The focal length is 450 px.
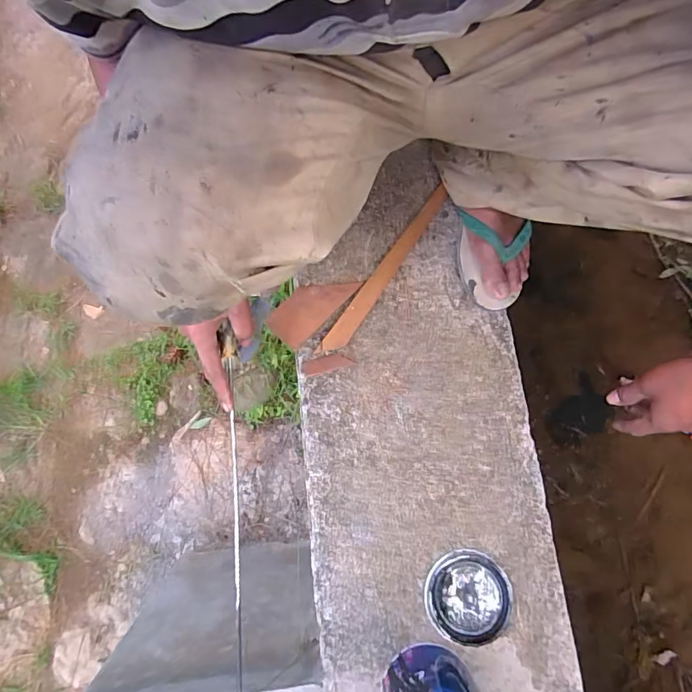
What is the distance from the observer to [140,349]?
1.23 m

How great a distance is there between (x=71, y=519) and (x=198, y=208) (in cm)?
123.2

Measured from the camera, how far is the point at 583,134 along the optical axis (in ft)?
1.11

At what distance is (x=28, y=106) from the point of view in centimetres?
145.6

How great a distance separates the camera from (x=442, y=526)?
56.7cm

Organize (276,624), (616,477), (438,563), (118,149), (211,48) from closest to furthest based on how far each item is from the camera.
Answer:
1. (118,149)
2. (211,48)
3. (438,563)
4. (276,624)
5. (616,477)

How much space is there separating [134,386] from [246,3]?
1.12 m

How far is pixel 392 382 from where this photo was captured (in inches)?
23.66

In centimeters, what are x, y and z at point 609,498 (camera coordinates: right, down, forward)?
(76.3, 44.0, 132.0)

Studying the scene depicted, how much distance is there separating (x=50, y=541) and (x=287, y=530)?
2.001ft

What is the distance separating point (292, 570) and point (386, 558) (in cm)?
43.9

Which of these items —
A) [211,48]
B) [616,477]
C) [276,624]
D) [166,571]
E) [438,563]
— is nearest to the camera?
[211,48]

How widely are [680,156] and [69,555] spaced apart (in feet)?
4.63

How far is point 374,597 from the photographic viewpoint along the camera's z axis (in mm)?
551

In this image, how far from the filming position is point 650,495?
4.171 ft

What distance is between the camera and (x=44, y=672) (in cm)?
107.9

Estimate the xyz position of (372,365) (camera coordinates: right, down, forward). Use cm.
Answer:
(3.5, 2.6, 60.7)

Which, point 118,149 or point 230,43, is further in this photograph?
point 230,43

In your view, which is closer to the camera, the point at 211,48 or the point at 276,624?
the point at 211,48

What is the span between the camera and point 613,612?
1.24 meters

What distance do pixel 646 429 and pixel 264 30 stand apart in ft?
1.78

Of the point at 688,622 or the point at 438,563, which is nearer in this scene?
the point at 438,563

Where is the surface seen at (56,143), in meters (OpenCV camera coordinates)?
(-0.945, -0.661, 1.432)
